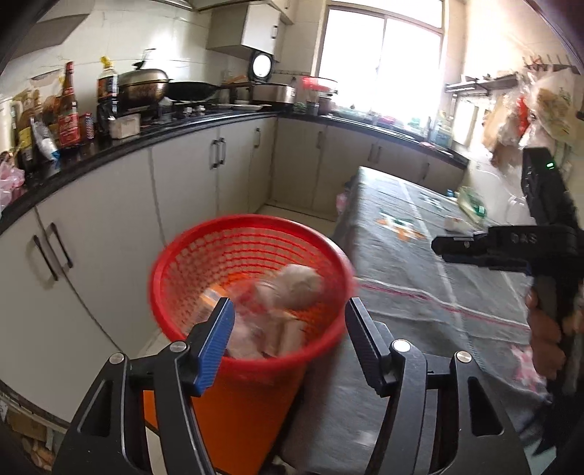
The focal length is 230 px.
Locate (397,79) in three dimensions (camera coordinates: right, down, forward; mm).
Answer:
(971, -1483, 1459)

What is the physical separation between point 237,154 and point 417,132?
163.3 centimetres

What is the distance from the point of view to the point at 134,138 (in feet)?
1.50

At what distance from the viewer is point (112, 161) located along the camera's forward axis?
1.359 ft

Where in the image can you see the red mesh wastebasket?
[248,289]

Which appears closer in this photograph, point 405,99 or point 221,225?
point 221,225

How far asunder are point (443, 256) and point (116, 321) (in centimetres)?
84.7

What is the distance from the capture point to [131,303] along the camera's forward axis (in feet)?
2.02

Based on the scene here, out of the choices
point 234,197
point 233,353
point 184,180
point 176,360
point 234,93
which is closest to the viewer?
point 176,360

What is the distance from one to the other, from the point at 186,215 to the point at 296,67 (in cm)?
174.8

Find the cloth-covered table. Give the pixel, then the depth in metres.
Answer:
(419, 292), 0.224 metres

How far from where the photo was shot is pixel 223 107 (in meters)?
1.15

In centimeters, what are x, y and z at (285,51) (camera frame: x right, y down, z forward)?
(-4.1, -178.7, 152.0)

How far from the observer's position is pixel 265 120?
4.160ft

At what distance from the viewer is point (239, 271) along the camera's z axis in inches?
12.05

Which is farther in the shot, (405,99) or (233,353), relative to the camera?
(405,99)

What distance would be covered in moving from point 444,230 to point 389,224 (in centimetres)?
16.2

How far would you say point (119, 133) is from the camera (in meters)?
0.44

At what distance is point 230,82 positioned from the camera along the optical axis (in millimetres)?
957
